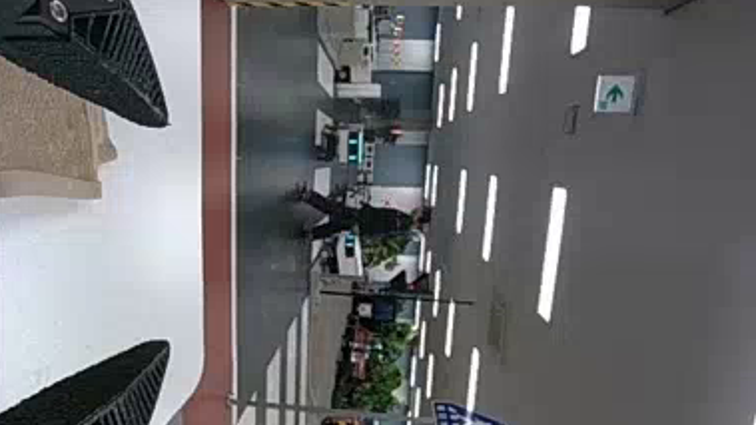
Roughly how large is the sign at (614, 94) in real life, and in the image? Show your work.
Physical size ≈ 23.2 cm
Edges: (595, 94), (633, 94)
Size in the image = 633 − 595 = 38 px
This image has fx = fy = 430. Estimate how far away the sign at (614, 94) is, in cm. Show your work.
Distance = focal length × physical size / size in the image = 430 × 23.2 / 38 = 262.5 cm
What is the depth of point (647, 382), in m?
2.542
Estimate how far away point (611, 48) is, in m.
3.170
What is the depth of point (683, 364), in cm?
225.1
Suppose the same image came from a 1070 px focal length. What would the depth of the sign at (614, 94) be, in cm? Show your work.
Distance = focal length × physical size / size in the image = 1070 × 23.2 / 38 = 653.3 cm
